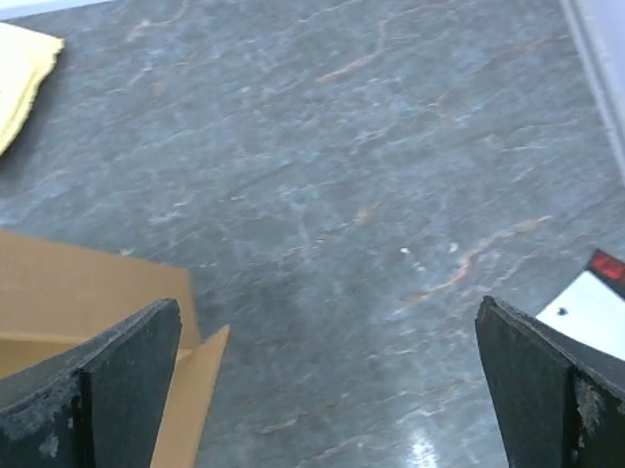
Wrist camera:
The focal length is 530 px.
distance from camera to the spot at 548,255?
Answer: 503 mm
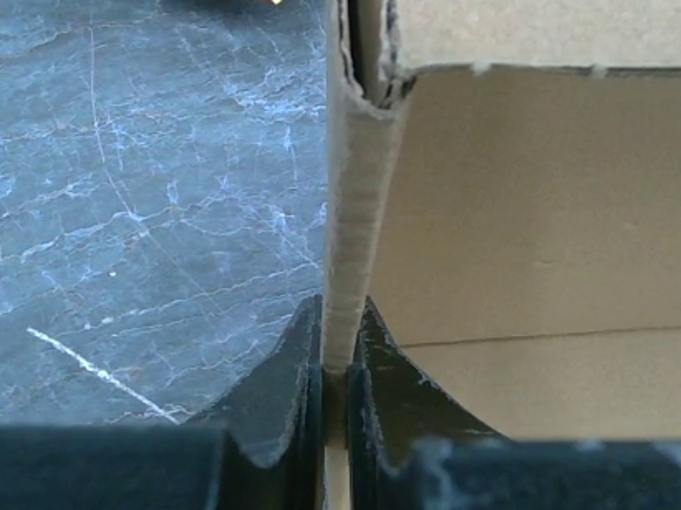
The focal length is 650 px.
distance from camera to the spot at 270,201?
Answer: 269 mm
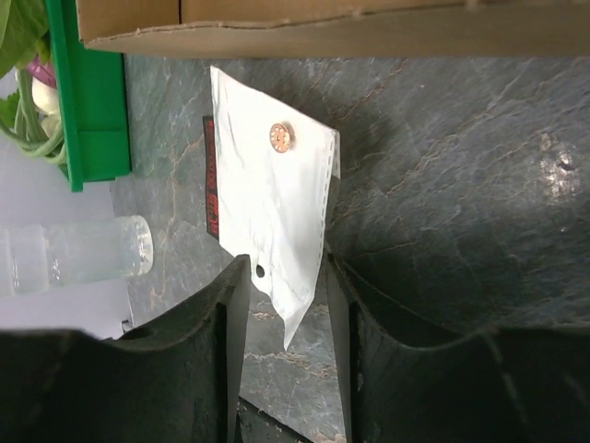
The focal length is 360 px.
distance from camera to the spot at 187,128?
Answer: 262 mm
